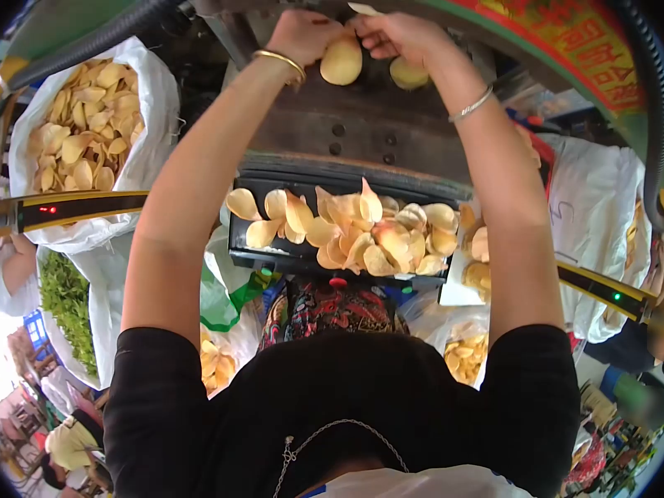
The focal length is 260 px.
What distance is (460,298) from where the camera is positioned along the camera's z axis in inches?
24.12

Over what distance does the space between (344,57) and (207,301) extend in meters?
0.64

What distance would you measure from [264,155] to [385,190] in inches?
9.48

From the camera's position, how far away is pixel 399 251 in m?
0.48

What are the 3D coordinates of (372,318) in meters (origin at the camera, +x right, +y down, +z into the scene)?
(0.071, 0.121, 0.432)

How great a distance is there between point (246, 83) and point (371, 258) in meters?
0.40

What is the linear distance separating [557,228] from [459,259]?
0.934ft

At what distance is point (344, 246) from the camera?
0.51 meters

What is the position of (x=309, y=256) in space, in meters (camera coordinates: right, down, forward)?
(-0.049, 0.017, 0.560)

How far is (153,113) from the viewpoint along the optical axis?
0.29 meters

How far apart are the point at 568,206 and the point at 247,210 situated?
2.428 feet

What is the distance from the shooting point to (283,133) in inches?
14.50

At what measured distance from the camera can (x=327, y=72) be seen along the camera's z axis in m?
0.26

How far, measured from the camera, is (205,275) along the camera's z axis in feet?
2.02

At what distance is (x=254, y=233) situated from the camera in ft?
1.71

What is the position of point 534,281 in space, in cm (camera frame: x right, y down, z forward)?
(17.3, 2.7, 16.6)

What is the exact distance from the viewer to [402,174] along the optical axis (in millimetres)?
428
